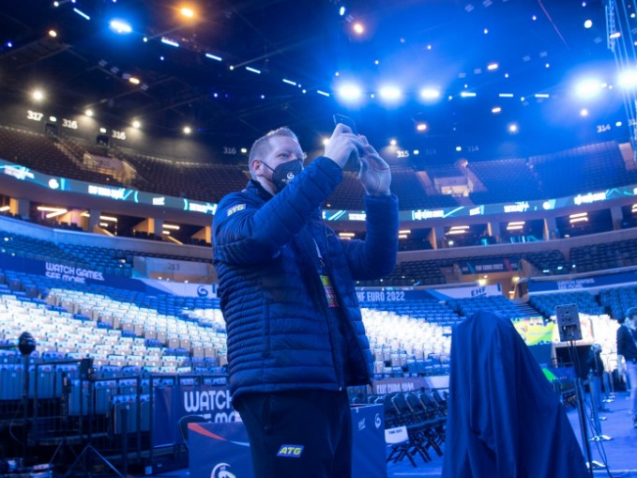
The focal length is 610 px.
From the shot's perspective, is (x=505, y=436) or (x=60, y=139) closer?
(x=505, y=436)

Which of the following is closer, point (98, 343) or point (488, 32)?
point (98, 343)

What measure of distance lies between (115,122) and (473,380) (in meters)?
30.5

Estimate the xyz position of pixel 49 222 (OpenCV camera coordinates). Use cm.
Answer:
(-1072, -67, 2442)

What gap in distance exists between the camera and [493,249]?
32248mm

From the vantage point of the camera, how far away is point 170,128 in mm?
31322

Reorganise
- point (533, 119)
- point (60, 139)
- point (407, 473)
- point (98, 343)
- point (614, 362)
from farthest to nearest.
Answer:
point (533, 119)
point (60, 139)
point (614, 362)
point (98, 343)
point (407, 473)

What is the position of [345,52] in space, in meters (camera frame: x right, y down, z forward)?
(1.08, -7.35, 23.87)

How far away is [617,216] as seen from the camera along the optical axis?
105 ft

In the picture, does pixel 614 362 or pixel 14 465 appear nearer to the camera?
pixel 14 465

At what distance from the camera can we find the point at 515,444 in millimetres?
1995

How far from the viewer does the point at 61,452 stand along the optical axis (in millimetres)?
6981

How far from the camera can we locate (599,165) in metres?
33.2

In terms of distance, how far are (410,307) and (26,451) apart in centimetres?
2019

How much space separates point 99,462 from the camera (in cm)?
726

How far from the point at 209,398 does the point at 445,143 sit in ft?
101

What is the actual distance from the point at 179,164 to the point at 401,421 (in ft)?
85.6

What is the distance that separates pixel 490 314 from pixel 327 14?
20474 mm

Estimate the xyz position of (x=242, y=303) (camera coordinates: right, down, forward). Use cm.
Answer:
(-20, 17, 158)

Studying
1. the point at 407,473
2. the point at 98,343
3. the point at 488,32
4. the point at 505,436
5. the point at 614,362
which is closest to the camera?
the point at 505,436

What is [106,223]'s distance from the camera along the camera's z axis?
29.5 m

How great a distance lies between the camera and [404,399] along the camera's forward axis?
7836mm

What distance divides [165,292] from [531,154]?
2426 centimetres
